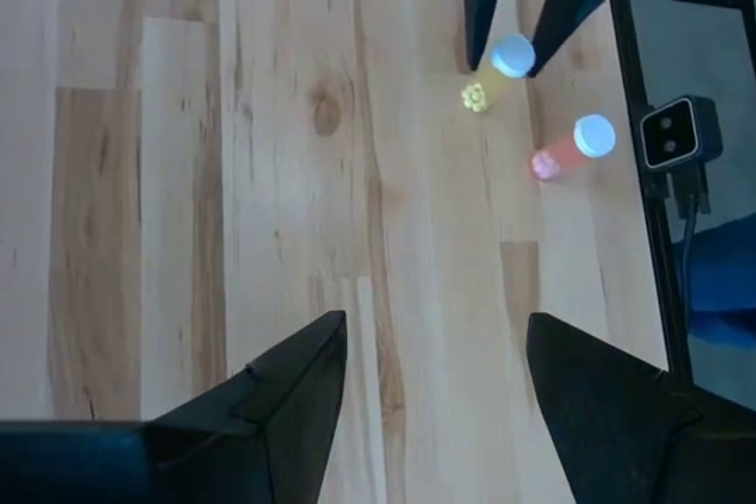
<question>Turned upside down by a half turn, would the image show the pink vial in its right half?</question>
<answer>No</answer>
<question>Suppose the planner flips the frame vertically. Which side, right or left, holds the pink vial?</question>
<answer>Right</answer>
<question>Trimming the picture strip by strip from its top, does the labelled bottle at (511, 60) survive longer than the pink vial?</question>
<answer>No</answer>
